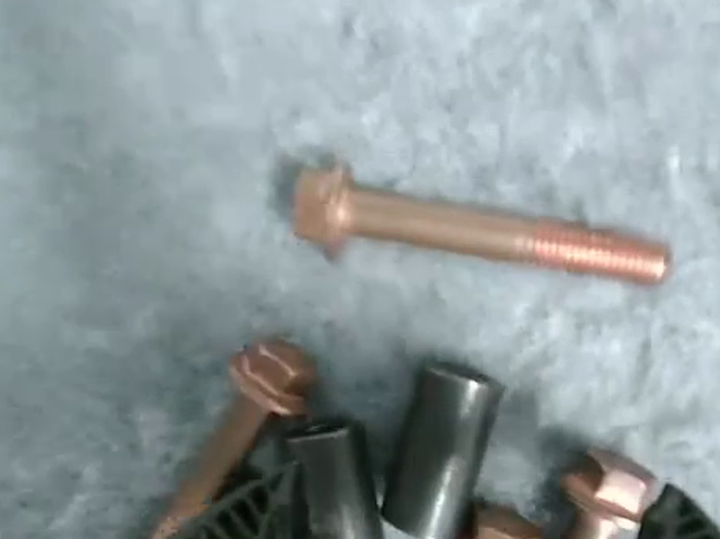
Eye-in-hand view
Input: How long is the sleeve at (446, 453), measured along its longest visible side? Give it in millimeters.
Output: 35 mm
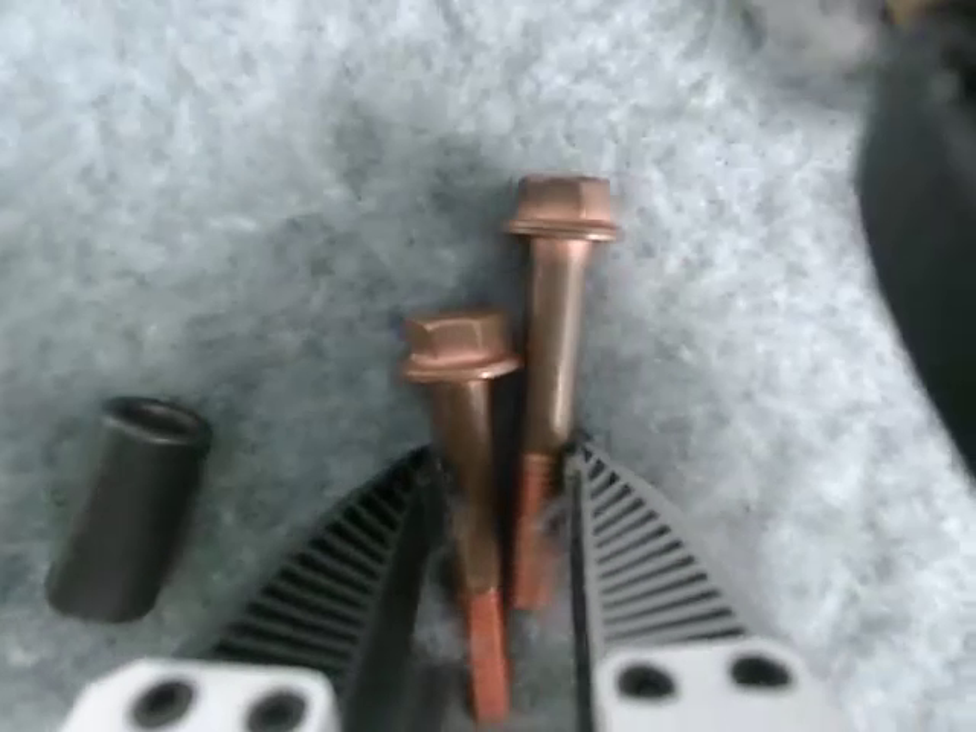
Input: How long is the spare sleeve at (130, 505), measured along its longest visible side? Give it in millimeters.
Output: 37 mm
